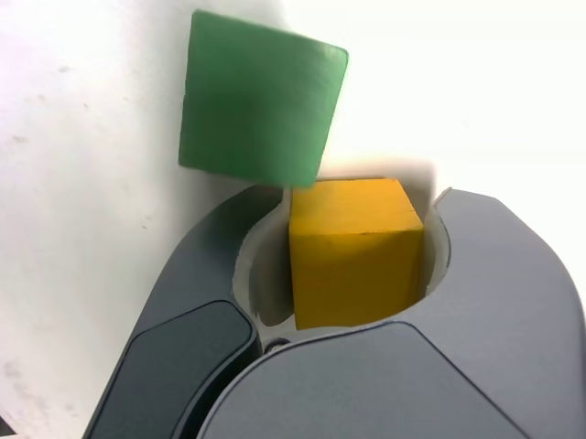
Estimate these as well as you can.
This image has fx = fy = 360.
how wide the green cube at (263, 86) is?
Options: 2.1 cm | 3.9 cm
3.9 cm
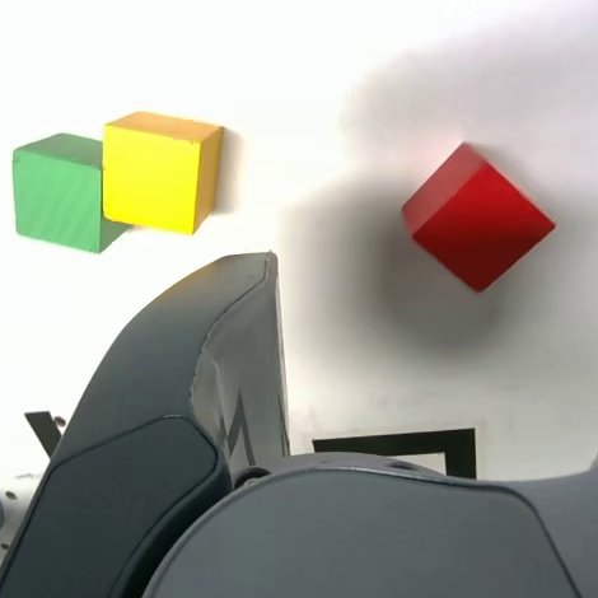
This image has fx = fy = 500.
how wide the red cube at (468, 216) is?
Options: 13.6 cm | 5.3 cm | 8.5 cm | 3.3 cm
5.3 cm
